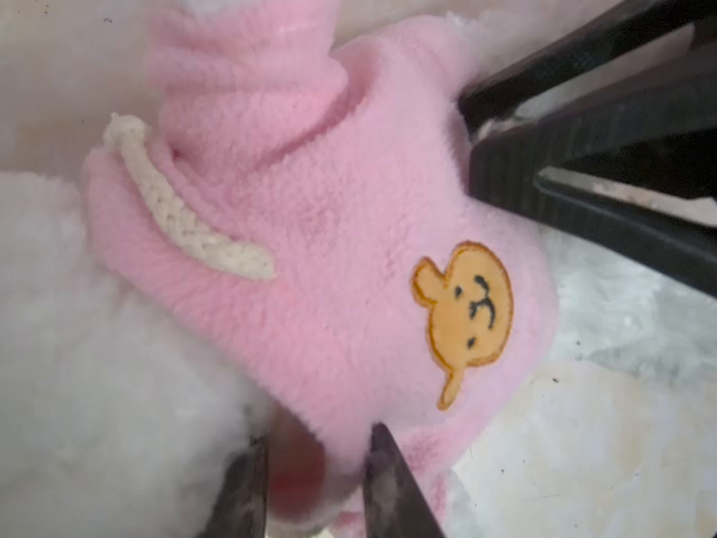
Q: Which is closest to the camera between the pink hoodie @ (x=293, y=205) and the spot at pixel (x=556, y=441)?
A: the pink hoodie @ (x=293, y=205)
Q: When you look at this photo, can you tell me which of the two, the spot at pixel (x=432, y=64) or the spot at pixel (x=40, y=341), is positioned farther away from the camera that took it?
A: the spot at pixel (x=432, y=64)
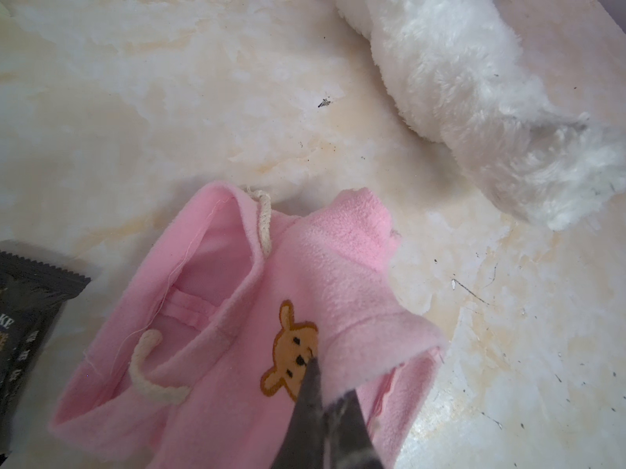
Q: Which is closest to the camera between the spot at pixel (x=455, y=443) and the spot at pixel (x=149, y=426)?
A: the spot at pixel (x=149, y=426)
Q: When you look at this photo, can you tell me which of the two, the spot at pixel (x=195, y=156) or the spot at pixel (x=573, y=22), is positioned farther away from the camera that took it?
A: the spot at pixel (x=573, y=22)
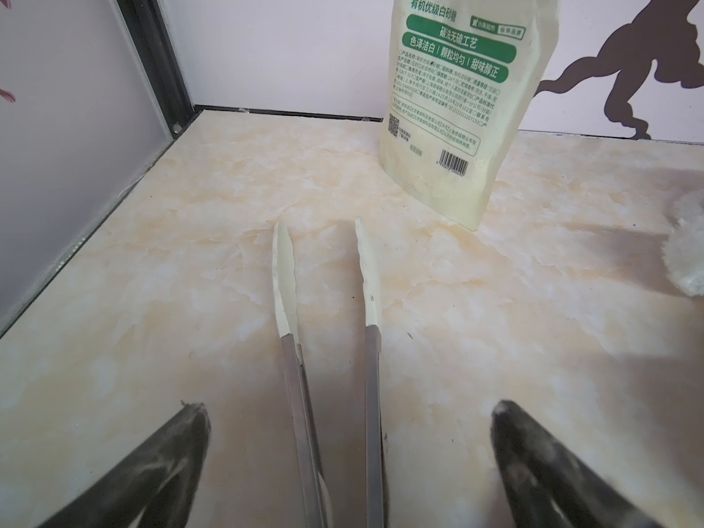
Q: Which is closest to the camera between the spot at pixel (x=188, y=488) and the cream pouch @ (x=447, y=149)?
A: the spot at pixel (x=188, y=488)
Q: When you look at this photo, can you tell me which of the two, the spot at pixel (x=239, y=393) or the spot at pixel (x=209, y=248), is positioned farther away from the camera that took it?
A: the spot at pixel (x=209, y=248)
